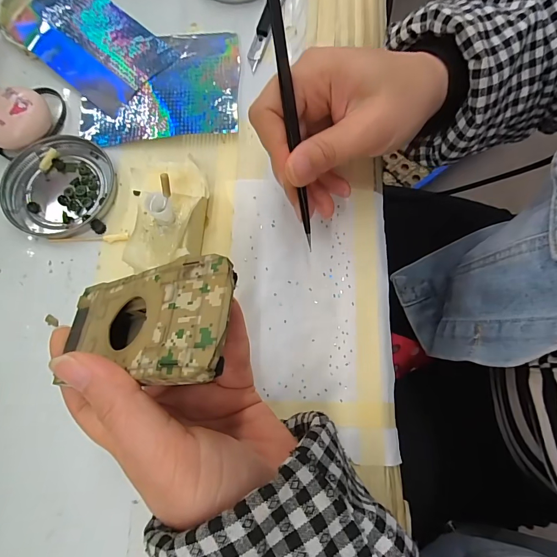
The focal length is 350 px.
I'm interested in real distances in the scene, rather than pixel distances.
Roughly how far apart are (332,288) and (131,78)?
9.02 inches

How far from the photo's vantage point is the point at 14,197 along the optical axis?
265mm

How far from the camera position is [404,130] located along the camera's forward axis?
0.210 m

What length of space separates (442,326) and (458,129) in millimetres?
166

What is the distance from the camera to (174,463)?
0.115 m

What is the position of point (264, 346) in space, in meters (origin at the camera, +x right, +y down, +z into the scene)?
(-0.009, 0.046, 0.224)

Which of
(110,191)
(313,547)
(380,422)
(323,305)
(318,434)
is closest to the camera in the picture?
(313,547)

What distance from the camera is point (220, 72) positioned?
11.62 inches

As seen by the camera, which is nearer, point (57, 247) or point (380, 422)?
point (380, 422)

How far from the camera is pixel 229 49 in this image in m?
0.303

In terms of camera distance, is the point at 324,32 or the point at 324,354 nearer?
the point at 324,354

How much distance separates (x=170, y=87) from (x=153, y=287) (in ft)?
0.682

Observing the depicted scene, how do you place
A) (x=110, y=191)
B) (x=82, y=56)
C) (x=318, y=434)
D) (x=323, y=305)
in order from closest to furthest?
(x=318, y=434) < (x=323, y=305) < (x=110, y=191) < (x=82, y=56)

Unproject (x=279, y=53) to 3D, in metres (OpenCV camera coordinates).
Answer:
(0.001, -0.114, 0.192)

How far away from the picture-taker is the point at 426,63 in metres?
0.216

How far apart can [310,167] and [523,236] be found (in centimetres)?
16.3

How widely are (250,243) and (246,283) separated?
3.1 centimetres

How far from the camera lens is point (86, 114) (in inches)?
11.45

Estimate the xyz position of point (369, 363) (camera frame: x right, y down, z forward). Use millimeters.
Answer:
(59, 55, 218)

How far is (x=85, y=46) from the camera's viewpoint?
0.985ft

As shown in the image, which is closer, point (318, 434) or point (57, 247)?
point (318, 434)

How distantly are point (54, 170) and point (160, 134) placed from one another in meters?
0.084

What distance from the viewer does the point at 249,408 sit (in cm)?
17.4
